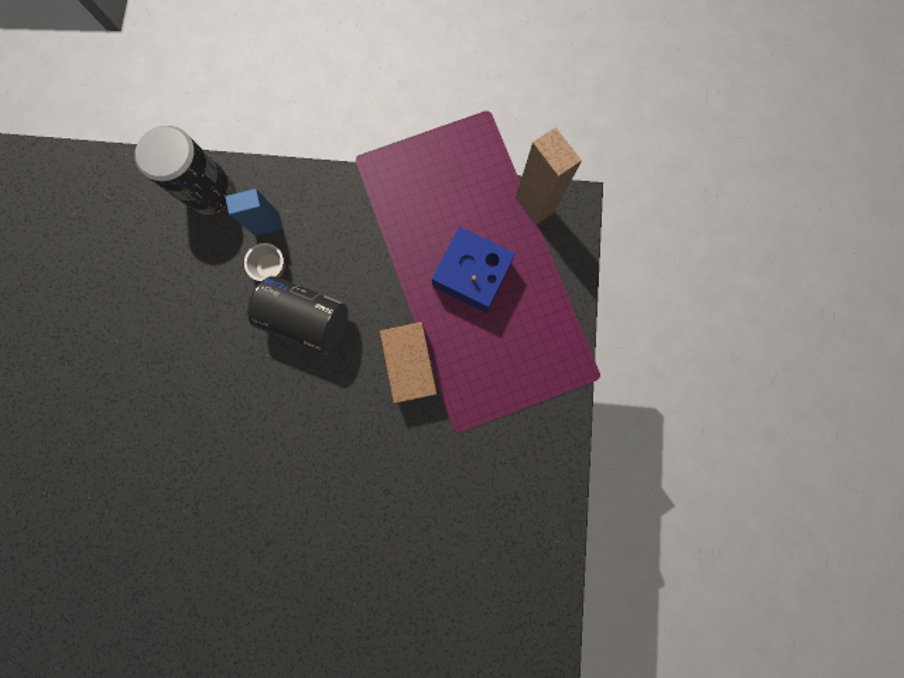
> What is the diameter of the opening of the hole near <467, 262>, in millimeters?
About 22 mm.
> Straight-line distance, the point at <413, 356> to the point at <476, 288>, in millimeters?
About 123 mm.
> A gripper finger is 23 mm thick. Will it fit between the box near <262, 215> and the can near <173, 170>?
Yes.
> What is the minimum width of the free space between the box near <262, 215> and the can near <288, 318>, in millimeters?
About 82 mm.
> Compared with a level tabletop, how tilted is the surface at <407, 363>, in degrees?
About 0 deg.
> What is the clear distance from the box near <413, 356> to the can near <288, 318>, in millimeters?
About 54 mm.
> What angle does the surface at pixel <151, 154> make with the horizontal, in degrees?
About 0 deg.
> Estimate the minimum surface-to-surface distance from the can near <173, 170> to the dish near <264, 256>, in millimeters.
About 86 mm.
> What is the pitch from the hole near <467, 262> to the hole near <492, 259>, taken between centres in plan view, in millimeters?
About 34 mm.
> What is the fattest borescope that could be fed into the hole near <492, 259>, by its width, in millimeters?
About 19 mm.
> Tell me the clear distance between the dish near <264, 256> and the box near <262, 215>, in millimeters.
About 24 mm.
